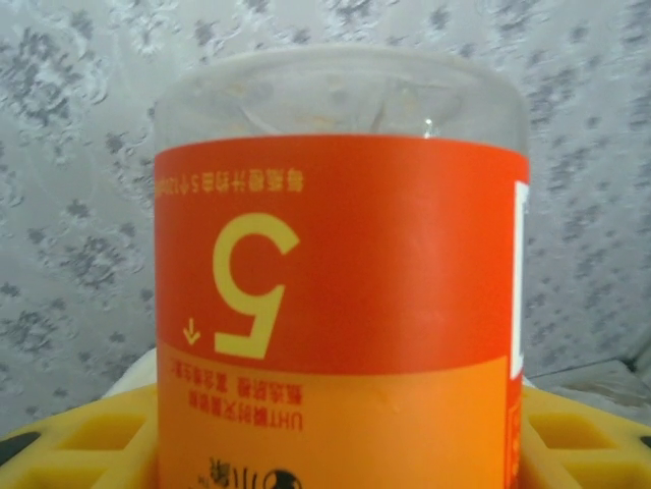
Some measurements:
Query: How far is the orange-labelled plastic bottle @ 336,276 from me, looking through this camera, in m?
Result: 0.046 meters
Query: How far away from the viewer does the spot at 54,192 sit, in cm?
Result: 25.1 centimeters
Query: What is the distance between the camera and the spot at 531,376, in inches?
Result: 24.8 inches
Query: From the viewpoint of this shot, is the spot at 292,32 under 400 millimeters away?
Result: Yes
